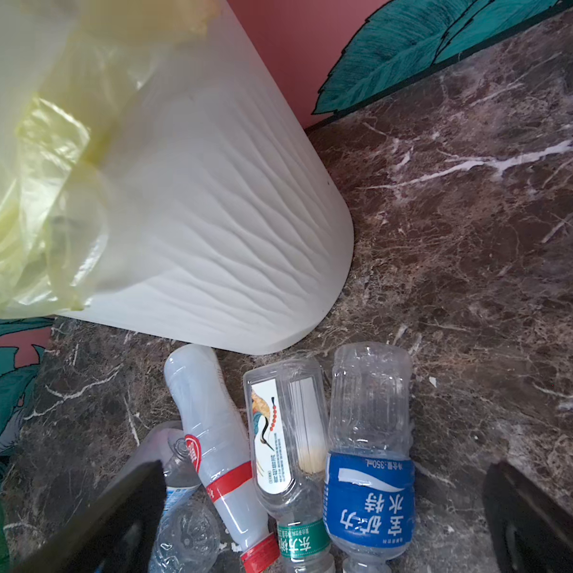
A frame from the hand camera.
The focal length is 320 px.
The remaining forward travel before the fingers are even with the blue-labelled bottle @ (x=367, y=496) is 6.7 cm.
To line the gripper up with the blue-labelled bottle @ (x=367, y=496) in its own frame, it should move 2.8 cm to the right and 11.0 cm down.
